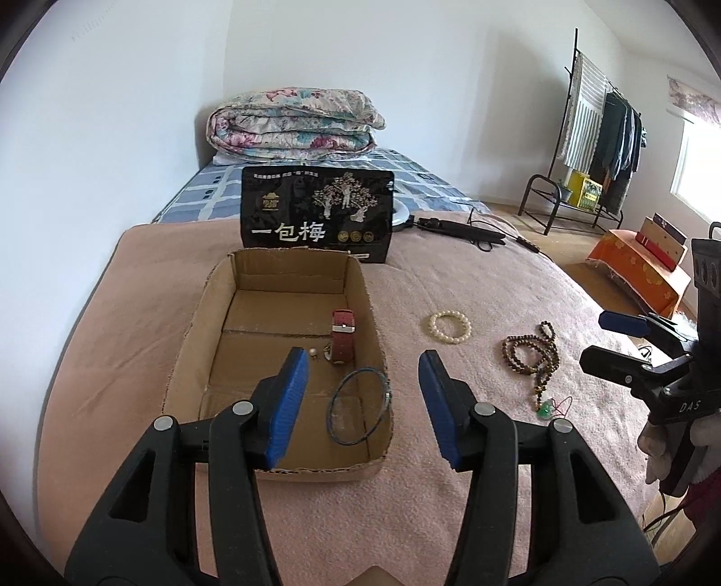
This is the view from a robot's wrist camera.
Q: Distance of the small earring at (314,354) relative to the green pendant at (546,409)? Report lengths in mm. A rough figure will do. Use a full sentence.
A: A straight line from the green pendant at (546,409) to the small earring at (314,354) would be 281 millimetres long.
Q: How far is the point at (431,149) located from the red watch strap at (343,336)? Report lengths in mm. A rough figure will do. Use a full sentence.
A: The 3D distance between the point at (431,149) and the red watch strap at (343,336) comes to 1762 millimetres.
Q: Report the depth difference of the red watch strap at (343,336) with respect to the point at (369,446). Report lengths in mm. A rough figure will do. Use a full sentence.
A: The distance from the camera to the red watch strap at (343,336) exceeds that to the point at (369,446) by 45 millimetres.
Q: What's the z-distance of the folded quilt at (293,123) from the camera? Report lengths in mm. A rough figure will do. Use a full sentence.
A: As far as I can tell, the folded quilt at (293,123) is 961 millimetres from the camera.
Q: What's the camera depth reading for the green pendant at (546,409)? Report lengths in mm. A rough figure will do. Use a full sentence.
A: The green pendant at (546,409) appears at a camera distance of 250 millimetres.
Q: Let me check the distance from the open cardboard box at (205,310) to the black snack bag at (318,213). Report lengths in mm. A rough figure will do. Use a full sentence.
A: The estimated distance from the black snack bag at (318,213) to the open cardboard box at (205,310) is 225 millimetres.
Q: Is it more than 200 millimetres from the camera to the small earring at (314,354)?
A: Yep.
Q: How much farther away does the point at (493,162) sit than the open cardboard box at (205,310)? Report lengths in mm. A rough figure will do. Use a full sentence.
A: Along the optical axis, the point at (493,162) is offset behind the open cardboard box at (205,310) by 1558 millimetres.
